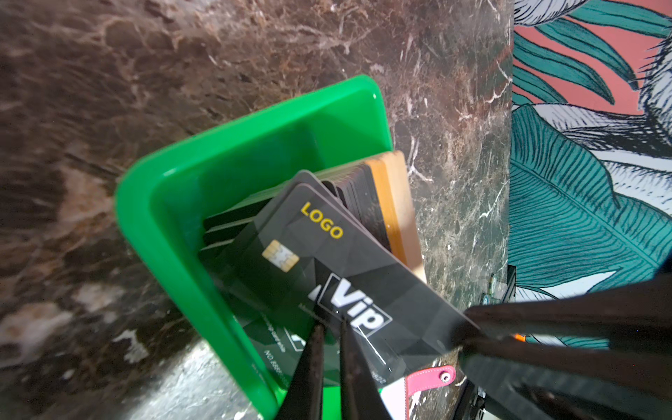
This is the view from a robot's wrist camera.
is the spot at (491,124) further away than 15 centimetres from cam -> yes
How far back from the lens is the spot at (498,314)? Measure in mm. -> 90
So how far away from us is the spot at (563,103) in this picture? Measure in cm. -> 45.4
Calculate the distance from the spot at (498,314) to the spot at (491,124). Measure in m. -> 0.364
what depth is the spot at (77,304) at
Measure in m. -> 0.071
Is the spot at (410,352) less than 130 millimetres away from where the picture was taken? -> yes
